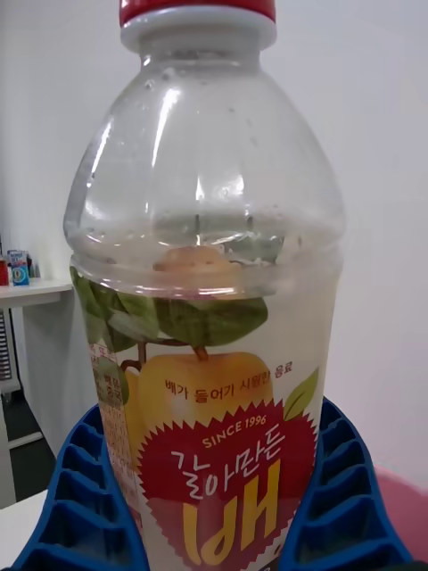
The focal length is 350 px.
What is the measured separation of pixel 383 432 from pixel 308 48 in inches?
17.29

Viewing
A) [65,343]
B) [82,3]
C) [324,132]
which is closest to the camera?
[324,132]

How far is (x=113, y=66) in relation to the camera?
809 millimetres

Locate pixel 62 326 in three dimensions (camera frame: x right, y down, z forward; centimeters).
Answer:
(-60.2, 15.4, 142.7)

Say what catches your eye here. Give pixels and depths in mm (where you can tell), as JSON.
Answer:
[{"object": "bottle", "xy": [209, 267]}, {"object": "pink bin", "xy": [402, 508], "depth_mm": 279}]

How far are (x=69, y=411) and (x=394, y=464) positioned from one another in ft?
4.816

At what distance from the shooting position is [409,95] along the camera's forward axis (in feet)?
1.051

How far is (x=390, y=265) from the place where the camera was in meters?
0.354

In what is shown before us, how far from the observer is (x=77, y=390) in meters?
1.383

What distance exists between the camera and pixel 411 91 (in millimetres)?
319

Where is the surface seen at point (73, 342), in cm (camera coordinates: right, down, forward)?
(-51.9, 20.4, 132.8)

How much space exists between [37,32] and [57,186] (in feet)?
1.767

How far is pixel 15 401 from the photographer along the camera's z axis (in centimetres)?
271.0

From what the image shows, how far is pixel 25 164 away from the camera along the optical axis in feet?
5.053

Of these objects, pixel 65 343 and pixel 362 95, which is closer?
pixel 362 95

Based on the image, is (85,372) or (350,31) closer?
(350,31)

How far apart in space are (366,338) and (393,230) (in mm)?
119

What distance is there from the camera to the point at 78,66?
979 mm
